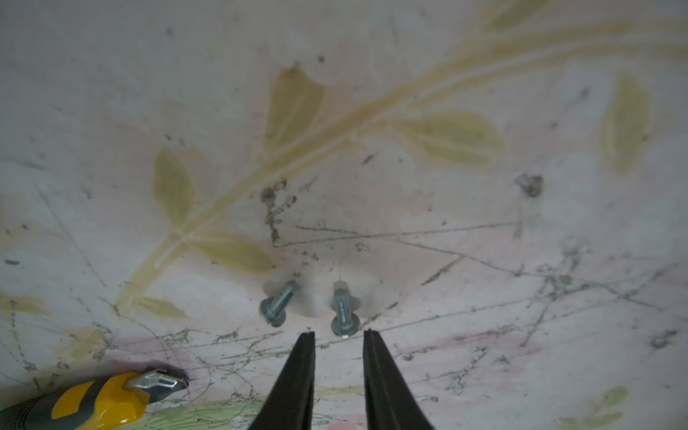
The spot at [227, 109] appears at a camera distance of 6.3 cm.
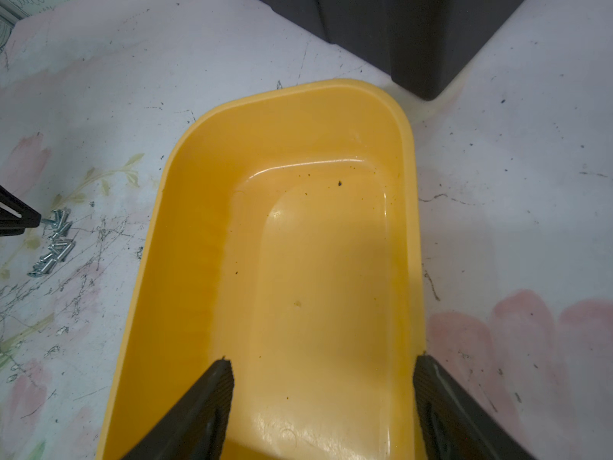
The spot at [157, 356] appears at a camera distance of 17.1 cm.
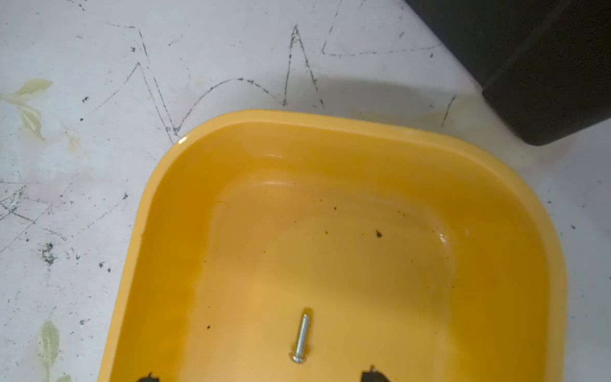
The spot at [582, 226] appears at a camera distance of 20.3 cm.
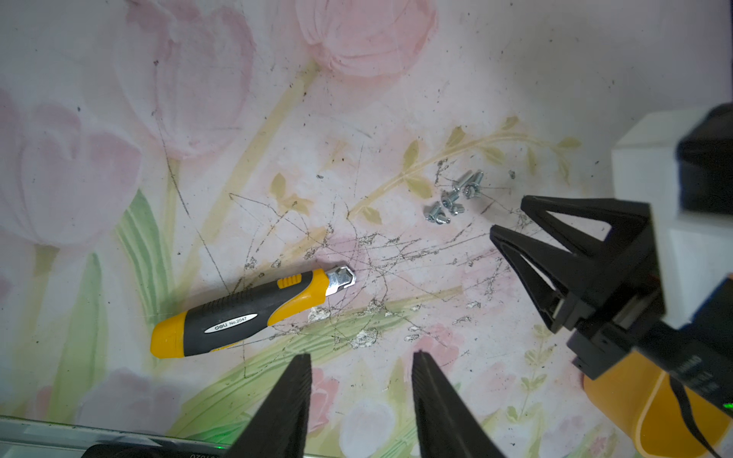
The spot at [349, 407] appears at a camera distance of 26.0 cm.
